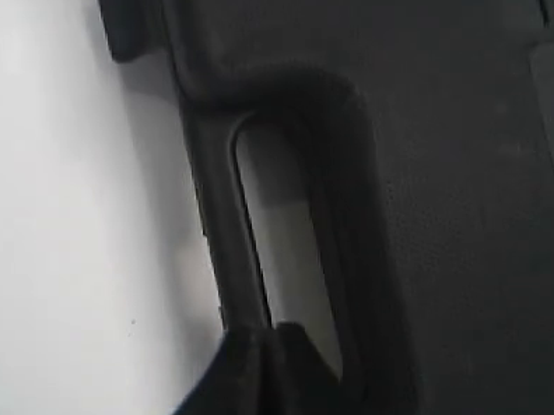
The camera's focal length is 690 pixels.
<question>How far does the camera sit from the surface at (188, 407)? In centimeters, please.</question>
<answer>8.7</answer>
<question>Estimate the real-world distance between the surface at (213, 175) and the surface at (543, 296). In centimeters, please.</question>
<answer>10.5</answer>
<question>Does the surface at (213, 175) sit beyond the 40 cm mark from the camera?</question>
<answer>No.</answer>
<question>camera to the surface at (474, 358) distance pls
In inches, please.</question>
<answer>8.0</answer>
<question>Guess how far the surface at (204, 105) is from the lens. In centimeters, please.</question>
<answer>20.9</answer>
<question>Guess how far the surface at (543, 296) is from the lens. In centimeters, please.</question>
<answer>20.8</answer>
